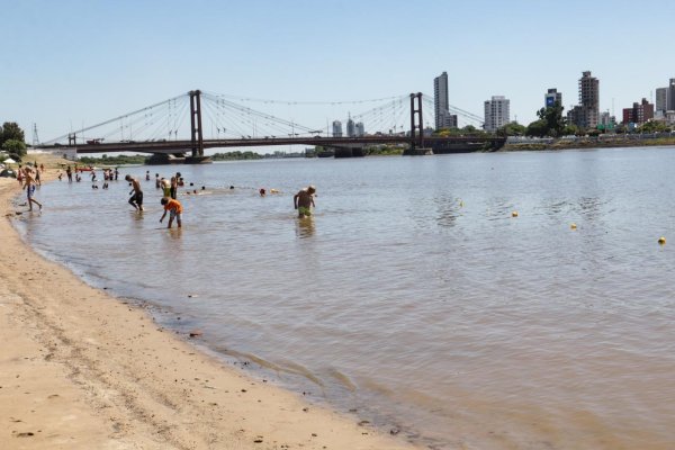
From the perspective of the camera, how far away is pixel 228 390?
23.6 feet

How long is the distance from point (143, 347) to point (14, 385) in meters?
2.17

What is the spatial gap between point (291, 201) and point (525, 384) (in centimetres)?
3241

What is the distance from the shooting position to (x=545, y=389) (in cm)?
729

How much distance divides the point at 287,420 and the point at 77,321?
5027 millimetres

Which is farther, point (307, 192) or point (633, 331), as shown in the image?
point (307, 192)

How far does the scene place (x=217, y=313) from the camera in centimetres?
1127

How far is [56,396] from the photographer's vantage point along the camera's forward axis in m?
6.49

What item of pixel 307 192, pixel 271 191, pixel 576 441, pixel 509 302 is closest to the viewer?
pixel 576 441

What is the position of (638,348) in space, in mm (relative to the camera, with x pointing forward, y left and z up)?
(8656, -3672, -1503)

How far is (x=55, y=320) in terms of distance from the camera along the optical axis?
32.9 ft

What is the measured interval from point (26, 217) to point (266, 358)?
81.1 ft

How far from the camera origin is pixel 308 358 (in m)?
8.66

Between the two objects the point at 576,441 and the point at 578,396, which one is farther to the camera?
the point at 578,396

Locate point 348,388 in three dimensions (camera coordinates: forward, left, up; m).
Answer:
(7.53, -0.11, -1.74)

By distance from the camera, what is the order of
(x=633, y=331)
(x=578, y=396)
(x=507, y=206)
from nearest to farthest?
1. (x=578, y=396)
2. (x=633, y=331)
3. (x=507, y=206)

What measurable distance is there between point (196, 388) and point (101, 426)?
1.53m

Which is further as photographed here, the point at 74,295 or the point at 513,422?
the point at 74,295

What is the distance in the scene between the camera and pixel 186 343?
9.28 m

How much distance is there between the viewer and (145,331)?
32.2ft

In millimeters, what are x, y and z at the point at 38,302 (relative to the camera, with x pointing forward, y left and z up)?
(11305, 4760, -1228)

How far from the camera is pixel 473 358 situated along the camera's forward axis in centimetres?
845

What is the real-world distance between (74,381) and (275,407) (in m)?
2.01
